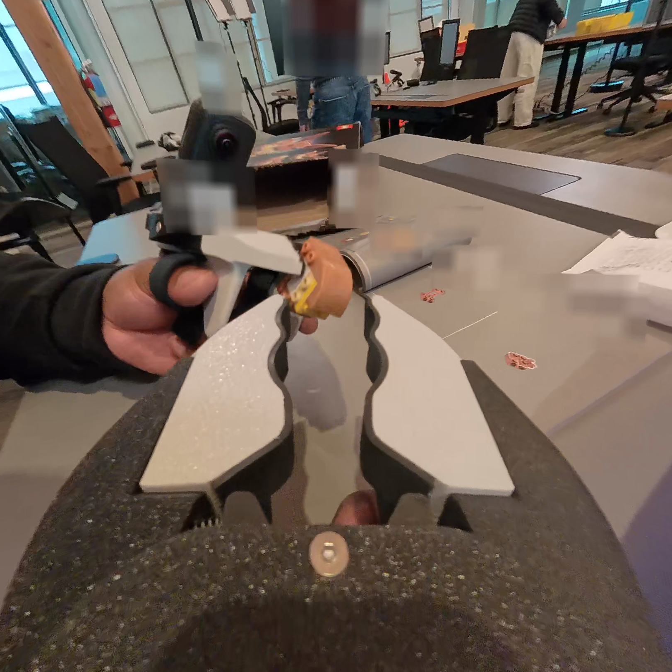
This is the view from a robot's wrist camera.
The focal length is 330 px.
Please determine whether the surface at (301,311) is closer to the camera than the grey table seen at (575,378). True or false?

true

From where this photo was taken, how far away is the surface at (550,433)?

approximately 0.194 metres

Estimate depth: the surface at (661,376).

approximately 0.211 metres

